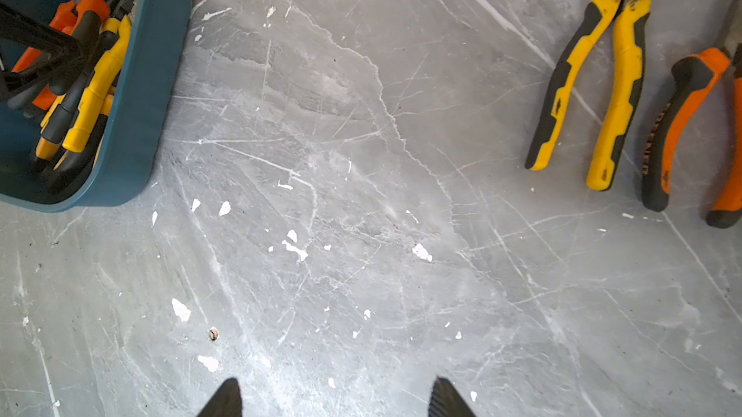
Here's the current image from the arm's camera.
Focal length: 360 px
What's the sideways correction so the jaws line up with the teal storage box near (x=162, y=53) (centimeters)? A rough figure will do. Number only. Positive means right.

-14

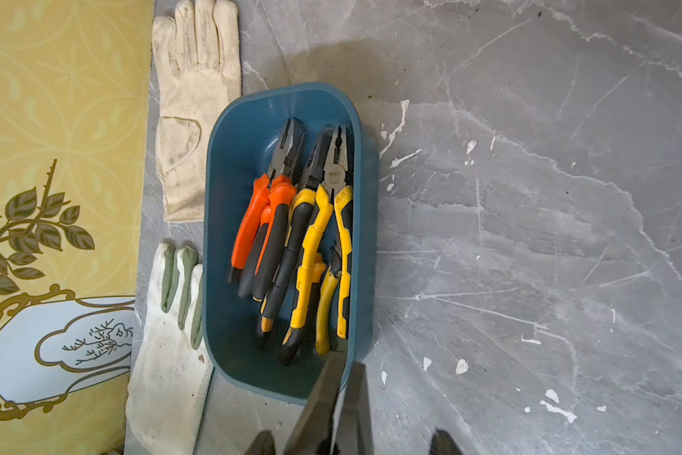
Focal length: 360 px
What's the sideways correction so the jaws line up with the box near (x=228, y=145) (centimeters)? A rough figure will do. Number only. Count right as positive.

-11

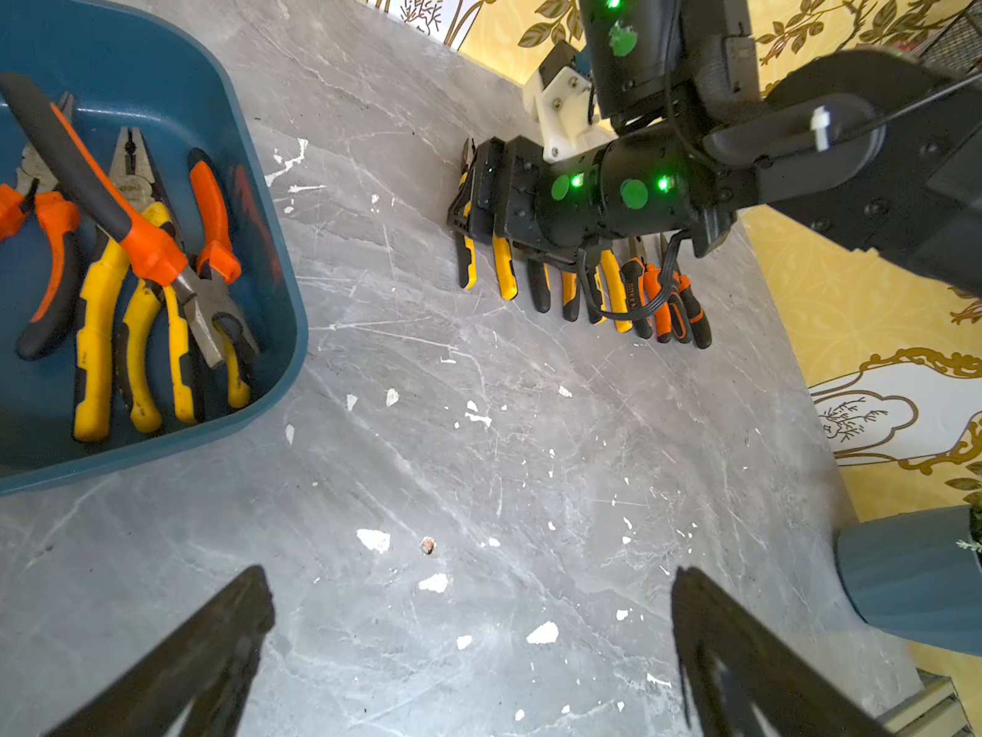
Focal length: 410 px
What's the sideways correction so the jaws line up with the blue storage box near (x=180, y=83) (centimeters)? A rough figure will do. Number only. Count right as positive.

-19

